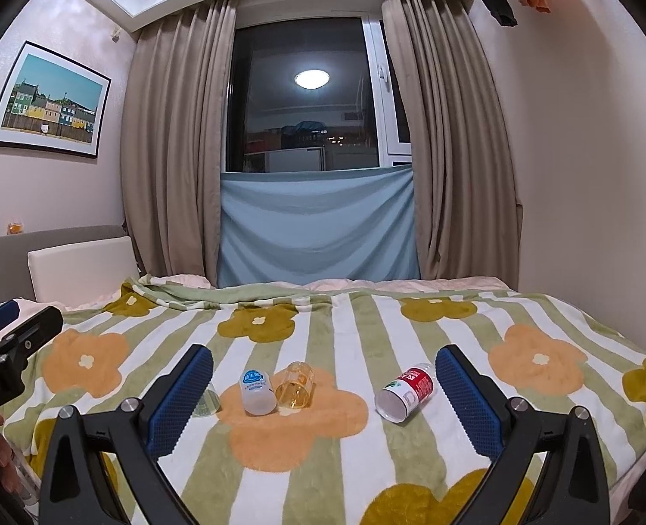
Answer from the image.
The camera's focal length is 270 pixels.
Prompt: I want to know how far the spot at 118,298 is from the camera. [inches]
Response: It's 32.2 in away.

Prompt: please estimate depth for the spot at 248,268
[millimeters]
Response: 1335 mm from the camera.

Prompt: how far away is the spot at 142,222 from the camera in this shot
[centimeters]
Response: Looks like 114.2 cm.

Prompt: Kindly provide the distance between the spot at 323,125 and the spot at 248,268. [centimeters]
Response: Roughly 89.7 cm.

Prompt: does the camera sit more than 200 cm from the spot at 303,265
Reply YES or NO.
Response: NO

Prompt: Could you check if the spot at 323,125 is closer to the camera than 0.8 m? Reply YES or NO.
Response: NO

